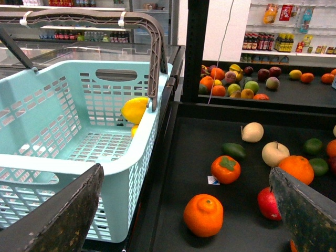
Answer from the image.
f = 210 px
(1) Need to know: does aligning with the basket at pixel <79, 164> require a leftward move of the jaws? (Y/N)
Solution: Y
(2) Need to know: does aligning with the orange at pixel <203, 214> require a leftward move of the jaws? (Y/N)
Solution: N
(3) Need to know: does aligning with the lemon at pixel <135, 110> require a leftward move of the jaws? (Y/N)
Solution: Y
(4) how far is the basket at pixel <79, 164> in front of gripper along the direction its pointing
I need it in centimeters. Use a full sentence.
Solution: The along-axis distance from the fingertips to the basket at pixel <79, 164> works out to 6.5 centimeters.
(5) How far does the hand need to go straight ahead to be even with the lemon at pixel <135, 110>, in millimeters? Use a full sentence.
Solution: The forward offset of the lemon at pixel <135, 110> from the gripper's fingertips along the approach axis is 358 millimeters.
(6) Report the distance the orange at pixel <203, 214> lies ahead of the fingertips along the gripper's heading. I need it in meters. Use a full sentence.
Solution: The approach-axis offset between the TCP and the orange at pixel <203, 214> is 0.215 meters.
